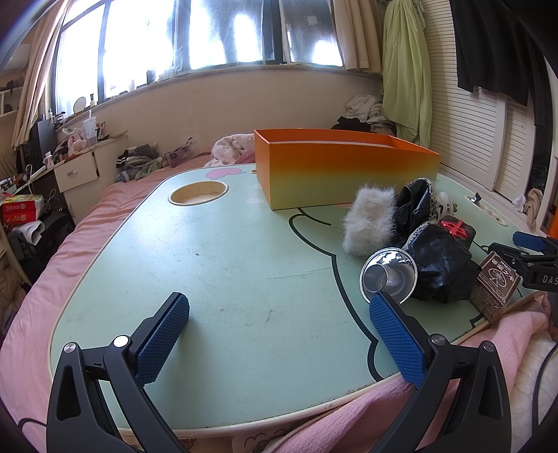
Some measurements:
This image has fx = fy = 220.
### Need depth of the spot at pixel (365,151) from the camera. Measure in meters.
0.199 m

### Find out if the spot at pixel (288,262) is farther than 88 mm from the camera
yes

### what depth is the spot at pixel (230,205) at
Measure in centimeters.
23.3 cm

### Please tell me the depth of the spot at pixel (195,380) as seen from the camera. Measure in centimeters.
8.0 cm

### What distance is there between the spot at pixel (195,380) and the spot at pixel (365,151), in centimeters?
23.6 cm

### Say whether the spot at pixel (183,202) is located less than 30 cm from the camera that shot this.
yes

